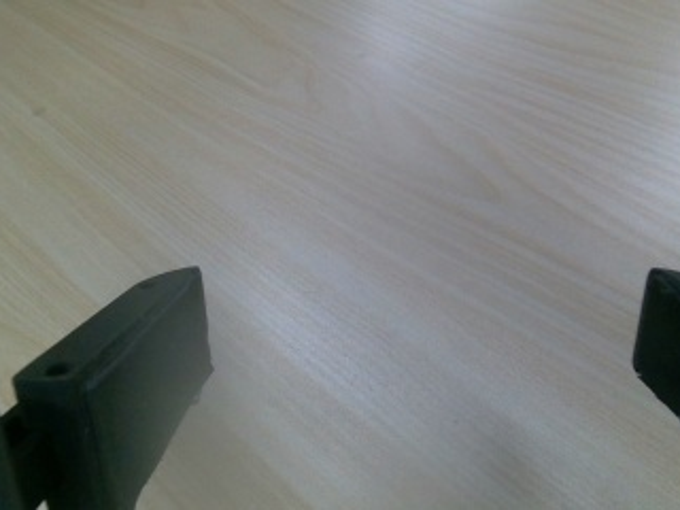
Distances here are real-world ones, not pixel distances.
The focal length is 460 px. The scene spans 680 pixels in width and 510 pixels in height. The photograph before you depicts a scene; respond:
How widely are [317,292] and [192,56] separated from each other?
160 millimetres

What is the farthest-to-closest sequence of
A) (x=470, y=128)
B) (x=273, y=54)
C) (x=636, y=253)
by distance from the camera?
(x=273, y=54) → (x=470, y=128) → (x=636, y=253)

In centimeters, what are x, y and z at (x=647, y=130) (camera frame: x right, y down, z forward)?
(14.4, -5.8, 20.4)

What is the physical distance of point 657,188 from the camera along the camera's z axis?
0.186 meters

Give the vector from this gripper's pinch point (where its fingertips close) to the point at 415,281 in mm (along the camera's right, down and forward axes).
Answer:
(10, 4, 61)

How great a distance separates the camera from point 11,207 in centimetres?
20.5

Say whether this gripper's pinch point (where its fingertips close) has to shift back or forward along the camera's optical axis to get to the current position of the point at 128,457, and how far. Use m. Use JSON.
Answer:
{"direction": "back", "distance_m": 0.039}

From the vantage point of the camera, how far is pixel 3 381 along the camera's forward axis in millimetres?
164

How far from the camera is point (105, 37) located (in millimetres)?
266

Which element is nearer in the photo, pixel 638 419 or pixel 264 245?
pixel 638 419

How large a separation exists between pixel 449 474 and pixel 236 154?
157 mm

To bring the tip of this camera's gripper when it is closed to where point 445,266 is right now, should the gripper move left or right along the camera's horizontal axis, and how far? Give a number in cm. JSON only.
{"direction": "right", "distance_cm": 2.2}

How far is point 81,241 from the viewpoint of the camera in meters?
0.193

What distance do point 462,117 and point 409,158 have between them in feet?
0.121

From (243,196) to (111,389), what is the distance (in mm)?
138

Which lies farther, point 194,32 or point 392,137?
point 194,32

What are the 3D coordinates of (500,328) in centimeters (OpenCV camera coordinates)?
(5.7, 2.6, 16.0)

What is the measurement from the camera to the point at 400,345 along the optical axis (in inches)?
6.30

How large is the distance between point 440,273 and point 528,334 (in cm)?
3.8

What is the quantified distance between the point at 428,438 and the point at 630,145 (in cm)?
16.0

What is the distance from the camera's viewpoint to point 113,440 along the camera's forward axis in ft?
0.226

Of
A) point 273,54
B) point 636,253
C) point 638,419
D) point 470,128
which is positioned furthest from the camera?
point 273,54

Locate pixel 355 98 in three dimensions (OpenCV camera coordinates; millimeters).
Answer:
(8, -77, 227)

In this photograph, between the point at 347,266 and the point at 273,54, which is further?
the point at 273,54

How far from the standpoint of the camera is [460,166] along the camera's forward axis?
0.656 ft

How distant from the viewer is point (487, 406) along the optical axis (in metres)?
0.147

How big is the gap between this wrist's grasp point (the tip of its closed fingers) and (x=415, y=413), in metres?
0.058
